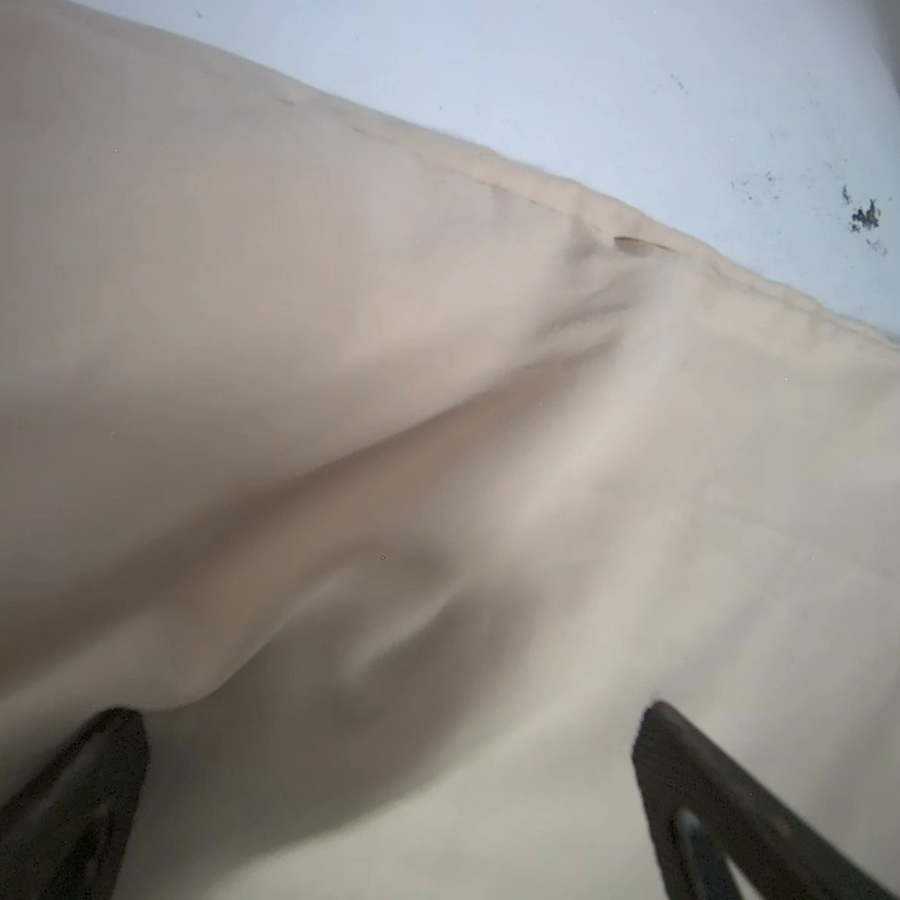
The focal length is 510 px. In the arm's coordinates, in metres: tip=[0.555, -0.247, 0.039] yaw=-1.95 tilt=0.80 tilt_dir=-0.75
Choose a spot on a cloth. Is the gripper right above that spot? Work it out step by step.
Cloth: pixel (189, 398)
Going straight down, the gripper lands at: (351, 707)
Offset right in the picture ≈ -0.039 m
Offset up in the picture ≈ 0.063 m
Picture right, in the arm's axes = (cos(yaw), sin(yaw)) = (cos(-1.95), sin(-1.95)) = (-0.370, -0.929)
Picture up, in the arm's axes = (-sin(yaw), cos(yaw)) = (0.929, -0.370)
Move = offset right × picture right + offset up × picture up = -0.039 × (-0.370, -0.929) + 0.063 × (0.929, -0.370) = (0.073, 0.013) m
Target = tip + move = (0.555, -0.247) + (0.073, 0.013) = (0.628, -0.234) m
Length of the move = √(0.073² + 0.013²) = 0.074 m
Lined up (within 0.02 m)? 0.074 ≥ 0.02, so no
